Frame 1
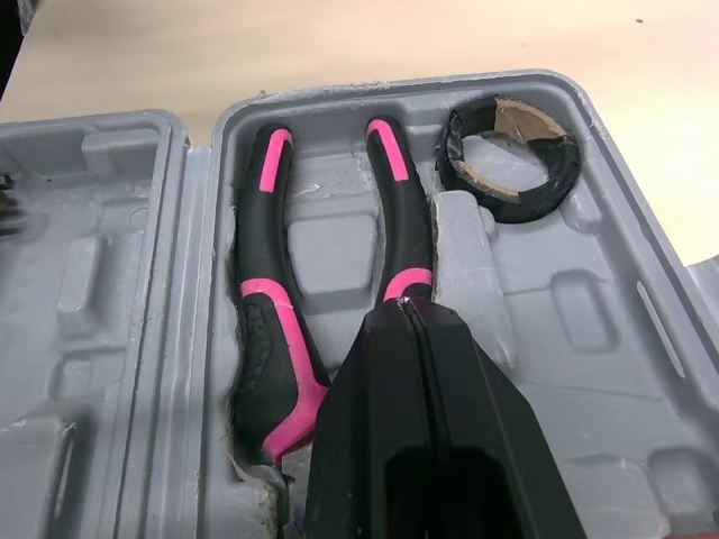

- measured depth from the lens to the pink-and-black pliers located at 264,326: 109 mm
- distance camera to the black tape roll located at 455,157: 136 mm
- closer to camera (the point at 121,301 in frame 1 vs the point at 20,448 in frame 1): the point at 20,448 in frame 1
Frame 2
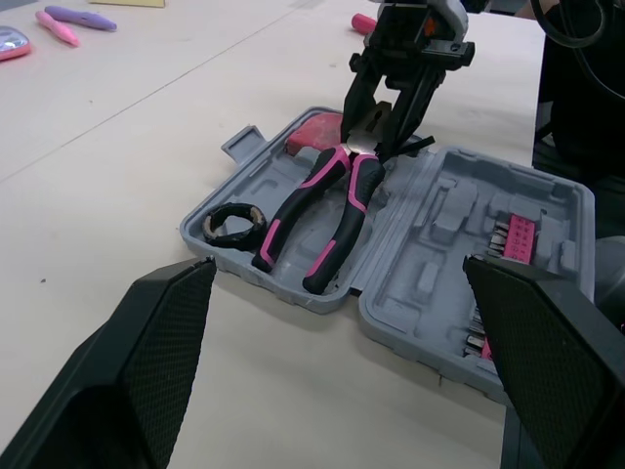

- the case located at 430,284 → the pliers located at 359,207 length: 65 mm
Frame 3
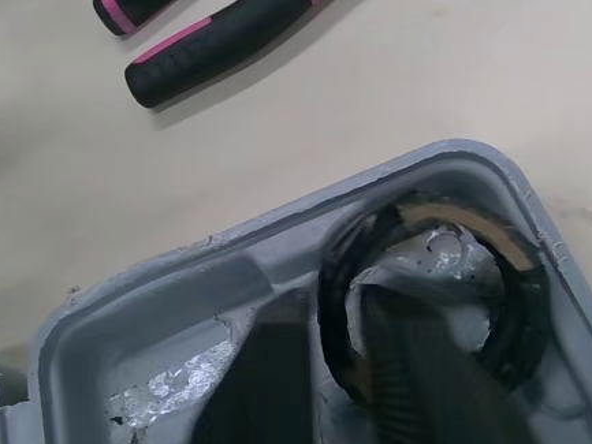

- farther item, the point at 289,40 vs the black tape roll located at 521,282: the point at 289,40
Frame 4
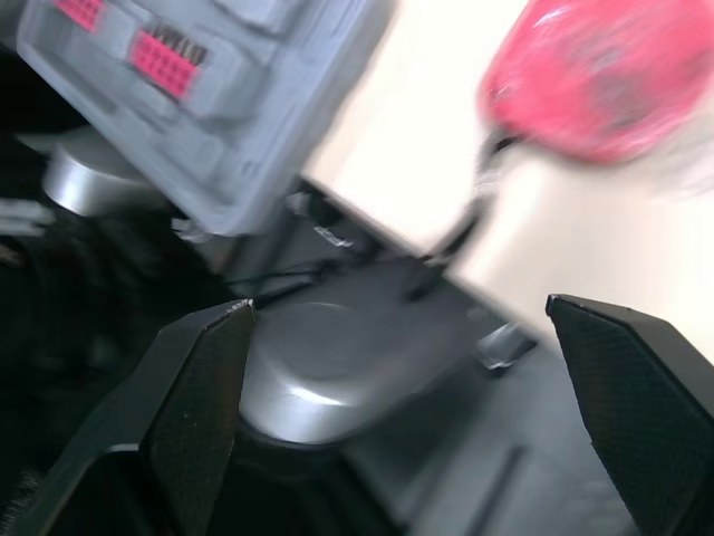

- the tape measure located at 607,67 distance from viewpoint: 126 mm
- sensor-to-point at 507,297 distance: 150 mm
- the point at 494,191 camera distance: 153 mm
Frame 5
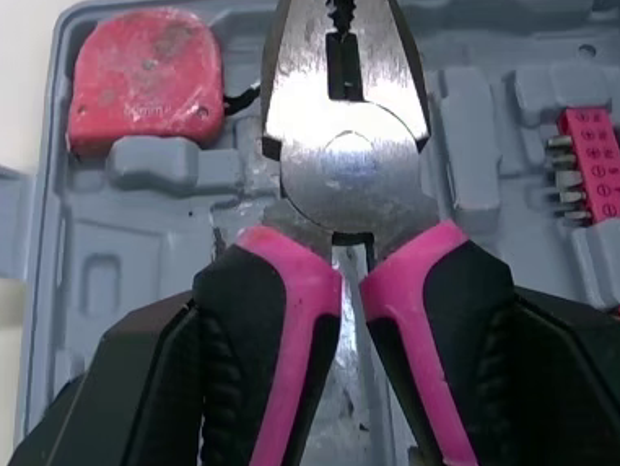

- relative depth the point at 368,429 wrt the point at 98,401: 142 mm
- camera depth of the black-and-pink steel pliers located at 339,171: 104 mm
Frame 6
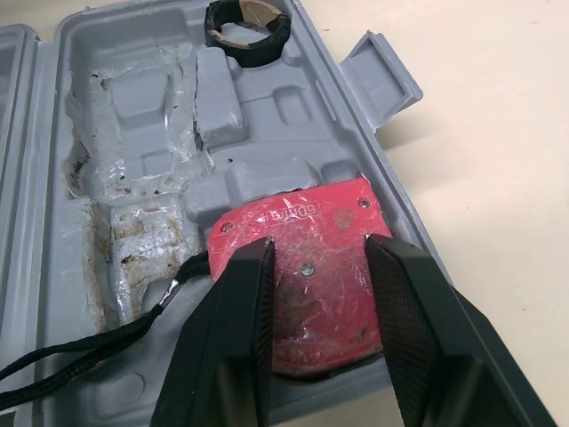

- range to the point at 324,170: 135 mm
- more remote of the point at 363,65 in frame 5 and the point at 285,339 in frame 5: the point at 363,65 in frame 5
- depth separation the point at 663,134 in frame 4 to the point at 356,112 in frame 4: 52 mm
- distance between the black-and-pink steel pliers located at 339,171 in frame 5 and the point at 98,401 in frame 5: 55 mm
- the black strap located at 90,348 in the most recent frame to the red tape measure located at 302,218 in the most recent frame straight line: 71 mm
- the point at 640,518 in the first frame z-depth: 88 mm
